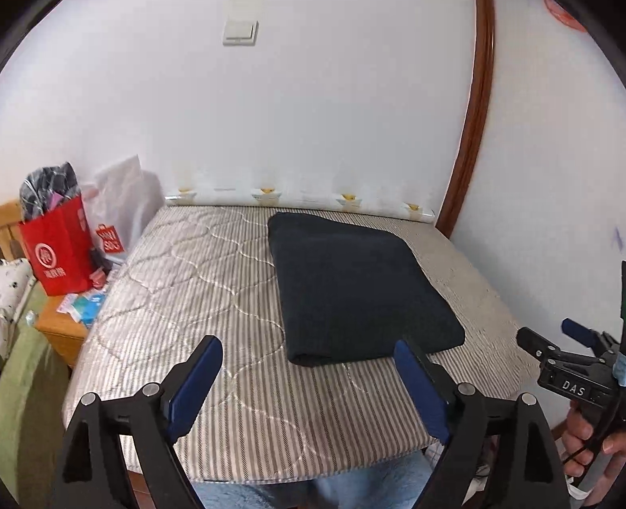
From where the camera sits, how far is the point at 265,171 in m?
0.665

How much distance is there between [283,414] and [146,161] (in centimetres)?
72.9

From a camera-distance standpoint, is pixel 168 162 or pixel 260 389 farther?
pixel 168 162

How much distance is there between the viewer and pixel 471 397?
2.39 inches

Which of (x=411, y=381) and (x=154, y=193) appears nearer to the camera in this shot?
(x=411, y=381)

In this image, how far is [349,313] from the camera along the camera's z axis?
363mm

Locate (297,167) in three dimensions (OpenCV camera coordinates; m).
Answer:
(-0.043, -0.250, 0.676)

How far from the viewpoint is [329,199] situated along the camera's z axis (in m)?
0.720

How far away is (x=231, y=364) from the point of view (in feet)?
0.896

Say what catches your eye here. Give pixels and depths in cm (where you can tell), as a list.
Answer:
- white plastic bag [121, 210]: 50.4 cm
- dark folded garment [357, 286]: 42.0 cm
- red paper bag [59, 254]

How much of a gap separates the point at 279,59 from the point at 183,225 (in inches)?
19.69

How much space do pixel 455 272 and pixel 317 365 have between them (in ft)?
1.621

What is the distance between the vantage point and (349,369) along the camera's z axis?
0.297 meters

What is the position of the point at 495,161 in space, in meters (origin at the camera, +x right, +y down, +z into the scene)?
(0.615, -0.325, 0.612)

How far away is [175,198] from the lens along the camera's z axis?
607 millimetres

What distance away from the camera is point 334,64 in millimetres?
506

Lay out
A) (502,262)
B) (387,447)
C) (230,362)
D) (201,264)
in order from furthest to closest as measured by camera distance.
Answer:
(502,262)
(201,264)
(230,362)
(387,447)

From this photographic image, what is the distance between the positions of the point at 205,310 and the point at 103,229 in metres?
0.467
